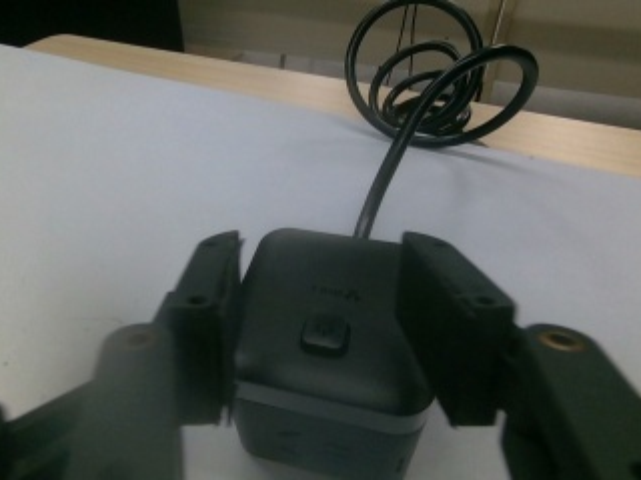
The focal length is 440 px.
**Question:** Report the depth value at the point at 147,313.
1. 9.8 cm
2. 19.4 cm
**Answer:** 2. 19.4 cm

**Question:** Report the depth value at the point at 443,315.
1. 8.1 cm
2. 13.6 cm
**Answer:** 1. 8.1 cm

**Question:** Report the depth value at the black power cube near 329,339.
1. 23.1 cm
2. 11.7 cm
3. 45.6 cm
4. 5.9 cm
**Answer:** 2. 11.7 cm

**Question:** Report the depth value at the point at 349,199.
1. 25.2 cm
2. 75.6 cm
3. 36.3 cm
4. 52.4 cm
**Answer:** 1. 25.2 cm

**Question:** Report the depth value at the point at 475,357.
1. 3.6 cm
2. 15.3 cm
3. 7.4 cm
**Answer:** 3. 7.4 cm

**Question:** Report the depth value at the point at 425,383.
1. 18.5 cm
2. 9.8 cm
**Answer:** 2. 9.8 cm

